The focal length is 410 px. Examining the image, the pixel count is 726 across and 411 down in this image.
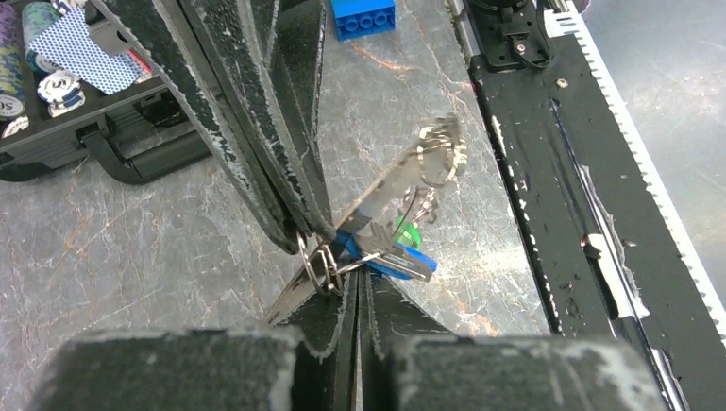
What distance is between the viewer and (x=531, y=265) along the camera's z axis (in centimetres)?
34.3

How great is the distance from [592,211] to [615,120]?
10.0 cm

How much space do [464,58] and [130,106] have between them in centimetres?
33.5

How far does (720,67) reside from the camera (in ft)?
1.309

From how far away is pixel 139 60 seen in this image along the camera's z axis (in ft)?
1.254

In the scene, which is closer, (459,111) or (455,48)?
(459,111)

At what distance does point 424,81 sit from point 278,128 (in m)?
0.368

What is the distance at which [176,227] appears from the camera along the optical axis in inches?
14.70

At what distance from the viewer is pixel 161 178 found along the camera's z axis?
39.5 centimetres

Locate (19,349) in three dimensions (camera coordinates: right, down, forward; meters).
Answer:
(-0.287, 0.120, 0.339)

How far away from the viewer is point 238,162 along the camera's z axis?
0.080 metres

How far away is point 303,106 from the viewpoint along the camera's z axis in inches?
4.17

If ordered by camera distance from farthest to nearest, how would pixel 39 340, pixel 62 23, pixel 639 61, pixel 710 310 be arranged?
1. pixel 639 61
2. pixel 62 23
3. pixel 39 340
4. pixel 710 310

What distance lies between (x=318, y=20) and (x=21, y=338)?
39.0cm

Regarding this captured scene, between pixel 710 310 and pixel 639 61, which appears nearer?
pixel 710 310

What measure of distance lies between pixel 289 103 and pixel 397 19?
1.358 feet

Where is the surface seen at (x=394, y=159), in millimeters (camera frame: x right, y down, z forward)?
(29, -44, 386)

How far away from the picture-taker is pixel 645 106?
388mm

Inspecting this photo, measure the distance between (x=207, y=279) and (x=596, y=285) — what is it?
0.324 m

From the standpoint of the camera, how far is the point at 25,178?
381 millimetres

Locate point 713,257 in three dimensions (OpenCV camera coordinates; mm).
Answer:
(285, 42, 328)

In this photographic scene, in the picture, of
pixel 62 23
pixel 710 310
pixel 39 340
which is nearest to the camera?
pixel 710 310

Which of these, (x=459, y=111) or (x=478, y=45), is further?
(x=478, y=45)
